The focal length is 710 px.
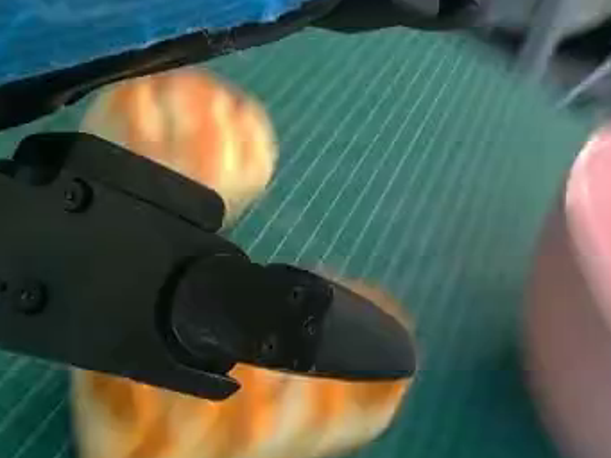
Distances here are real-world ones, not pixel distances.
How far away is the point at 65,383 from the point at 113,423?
0.059m

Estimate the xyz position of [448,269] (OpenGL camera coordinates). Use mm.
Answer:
(68, -19, -329)

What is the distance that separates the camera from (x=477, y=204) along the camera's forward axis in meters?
0.367

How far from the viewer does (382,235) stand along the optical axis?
329 mm

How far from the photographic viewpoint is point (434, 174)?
37.1 centimetres

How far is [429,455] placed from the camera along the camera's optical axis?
26.1 centimetres

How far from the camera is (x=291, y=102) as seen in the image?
37.2 centimetres

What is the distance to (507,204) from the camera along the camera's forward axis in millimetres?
376

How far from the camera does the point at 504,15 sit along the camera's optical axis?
974 mm

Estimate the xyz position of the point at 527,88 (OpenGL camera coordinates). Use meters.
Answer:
(0.152, 0.097, -0.470)

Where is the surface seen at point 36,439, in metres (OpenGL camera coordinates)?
(-0.081, -0.063, -0.219)

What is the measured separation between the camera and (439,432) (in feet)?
0.882

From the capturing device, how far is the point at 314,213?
323 mm
